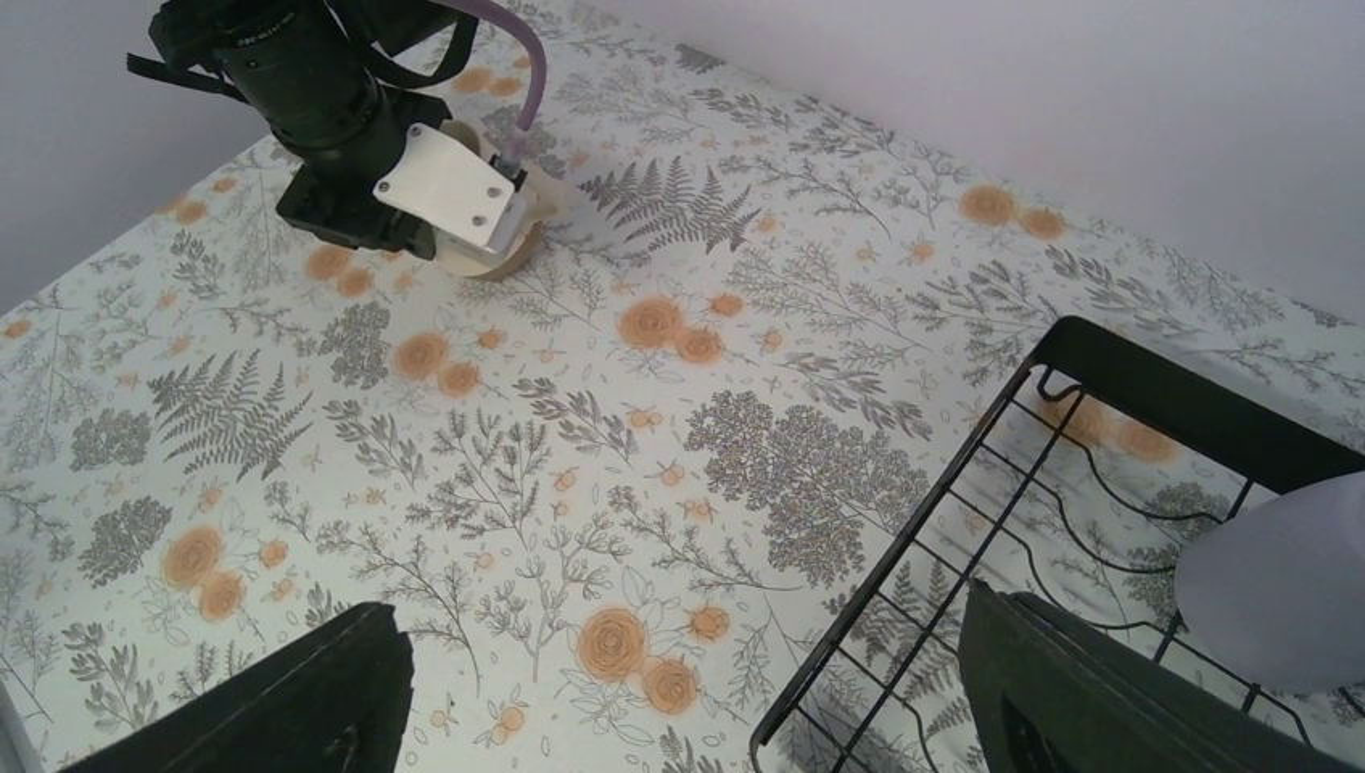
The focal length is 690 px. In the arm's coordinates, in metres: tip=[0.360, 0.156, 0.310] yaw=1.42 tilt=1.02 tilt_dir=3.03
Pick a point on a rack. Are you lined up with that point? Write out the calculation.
Rack: pixel (1111, 459)
Spot straight below the gripper: below the picture
Error right in the picture ≈ 0.218 m
Error up in the picture ≈ 0.165 m
Picture right, in the arm's axes = (cos(yaw), sin(yaw)) = (cos(1.42), sin(1.42)) = (0.150, 0.989)
Picture up, in the arm's axes = (-sin(yaw), cos(yaw)) = (-0.989, 0.150)
Move = error right × picture right + error up × picture up = 0.218 × (0.150, 0.989) + 0.165 × (-0.989, 0.150) = (-0.130, 0.240) m
New position = tip + move = (0.360, 0.156) + (-0.130, 0.240) = (0.230, 0.396) m
Length of the move = √((-0.130)² + 0.240²) = 0.273 m
Lined up (within 0.02 m)? 0.273 ≥ 0.02, so no
